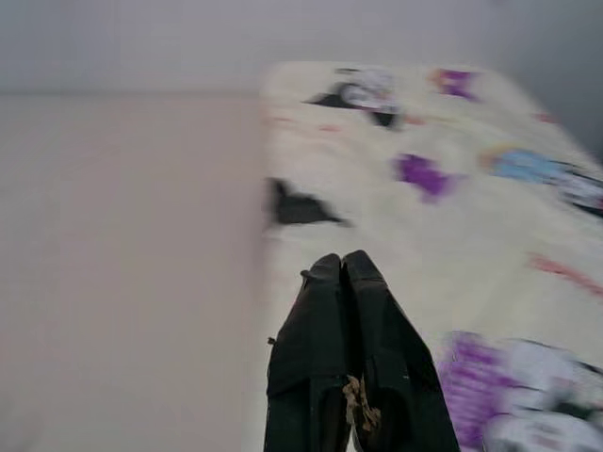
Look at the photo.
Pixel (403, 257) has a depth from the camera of 18.9 in.
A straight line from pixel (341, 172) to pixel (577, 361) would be 14.6 in long.
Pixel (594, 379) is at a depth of 14.2 in.
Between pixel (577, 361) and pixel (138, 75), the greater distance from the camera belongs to pixel (138, 75).
